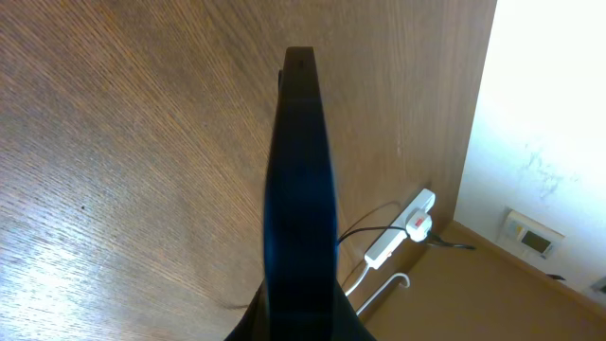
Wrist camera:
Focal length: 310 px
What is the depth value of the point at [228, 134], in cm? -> It's about 26 cm away.
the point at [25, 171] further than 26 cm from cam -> nope
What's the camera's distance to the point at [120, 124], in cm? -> Depth: 20 cm.
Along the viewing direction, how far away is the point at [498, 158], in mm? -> About 701 mm.
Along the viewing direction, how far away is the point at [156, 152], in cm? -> It's 23 cm away.
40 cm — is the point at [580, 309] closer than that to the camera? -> nope
